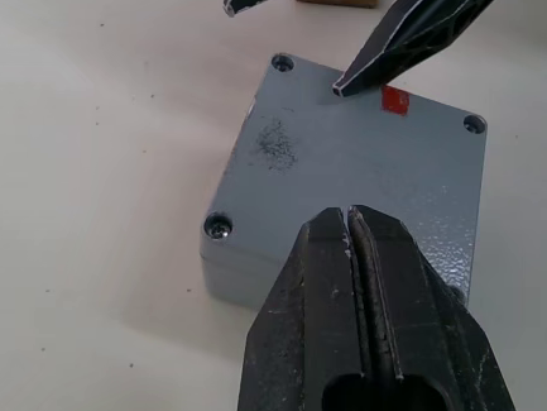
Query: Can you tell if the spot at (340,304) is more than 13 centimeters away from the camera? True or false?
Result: False.
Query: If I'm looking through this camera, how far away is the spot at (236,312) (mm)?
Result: The spot at (236,312) sits about 181 millimeters away.
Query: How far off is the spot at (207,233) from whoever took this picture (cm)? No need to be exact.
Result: The spot at (207,233) sits about 14 centimeters away.
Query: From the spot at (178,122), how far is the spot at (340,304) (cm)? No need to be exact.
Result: About 16 centimeters.
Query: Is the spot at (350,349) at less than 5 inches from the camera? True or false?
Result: True.
